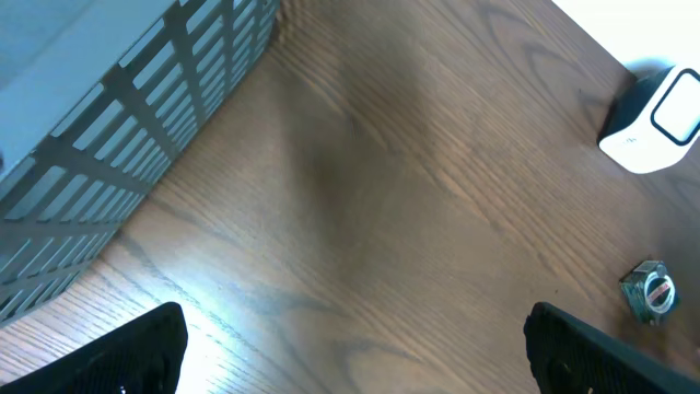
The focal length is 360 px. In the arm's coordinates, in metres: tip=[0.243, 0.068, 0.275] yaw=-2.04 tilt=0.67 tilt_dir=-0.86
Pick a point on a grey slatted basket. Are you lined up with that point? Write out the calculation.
Grey slatted basket: at (77, 186)
Spot straight below the gripper: (270, 270)
Gap right in the picture ≈ -0.114 m
Gap up in the picture ≈ 0.052 m
Picture right, in the arm's axes = (cos(yaw), sin(yaw)) = (cos(-2.04), sin(-2.04)) = (-0.452, -0.892)
Picture up, in the arm's axes = (-sin(yaw), cos(yaw)) = (0.892, -0.452)
Move = gap right × picture right + gap up × picture up = -0.114 × (-0.452, -0.892) + 0.052 × (0.892, -0.452) = (0.098, 0.078) m
Target = tip + move = (0.243, 0.068) + (0.098, 0.078) = (0.341, 0.146) m
Length of the move = √(0.098² + 0.078²) = 0.125 m
Lined up (within 0.02 m)? 0.125 ≥ 0.02, so no
